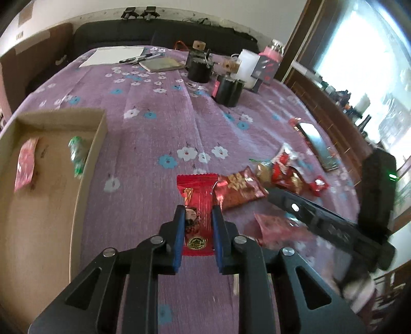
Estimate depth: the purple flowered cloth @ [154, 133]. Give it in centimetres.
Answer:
About 21.6 centimetres.
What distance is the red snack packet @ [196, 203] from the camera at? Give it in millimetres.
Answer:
Estimated at 120 millimetres.
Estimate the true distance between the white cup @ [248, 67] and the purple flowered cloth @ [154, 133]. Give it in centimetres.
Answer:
Estimated: 33.6 centimetres.
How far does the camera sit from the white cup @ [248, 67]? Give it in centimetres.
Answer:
Close to 35.6 centimetres.
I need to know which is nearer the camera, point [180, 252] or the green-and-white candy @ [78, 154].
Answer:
Pretty sure it's point [180, 252].
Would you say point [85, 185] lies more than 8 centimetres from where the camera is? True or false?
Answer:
true
